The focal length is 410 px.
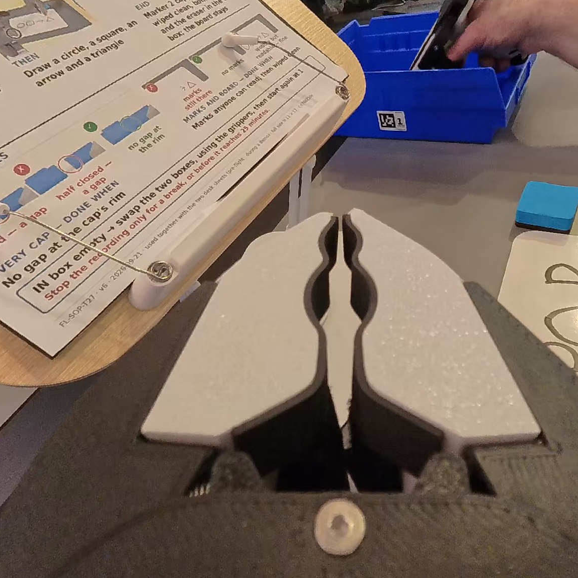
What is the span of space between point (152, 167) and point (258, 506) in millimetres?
224

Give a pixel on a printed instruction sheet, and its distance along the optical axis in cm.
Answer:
(66, 90), 23.8 cm

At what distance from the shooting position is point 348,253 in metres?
0.12

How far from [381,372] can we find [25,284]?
0.19 m

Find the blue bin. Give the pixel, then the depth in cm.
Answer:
(432, 100), 46.1 cm

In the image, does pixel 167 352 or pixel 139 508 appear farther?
pixel 167 352

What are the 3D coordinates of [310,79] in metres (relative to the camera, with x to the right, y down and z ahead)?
(0.018, -0.164, 0.301)

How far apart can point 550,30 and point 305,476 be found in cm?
48.2

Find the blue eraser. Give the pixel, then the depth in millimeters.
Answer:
[548, 205], 354 millimeters

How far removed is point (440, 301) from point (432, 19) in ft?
2.18

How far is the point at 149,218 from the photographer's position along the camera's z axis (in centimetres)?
23.1

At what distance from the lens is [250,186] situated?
24.0cm

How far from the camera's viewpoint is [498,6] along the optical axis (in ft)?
1.29

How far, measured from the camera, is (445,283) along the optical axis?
90 millimetres

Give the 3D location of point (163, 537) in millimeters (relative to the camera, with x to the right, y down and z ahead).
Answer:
(-14, 29, 54)

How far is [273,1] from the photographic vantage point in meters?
0.32

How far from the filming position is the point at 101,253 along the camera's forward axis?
0.705ft

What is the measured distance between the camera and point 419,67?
472mm
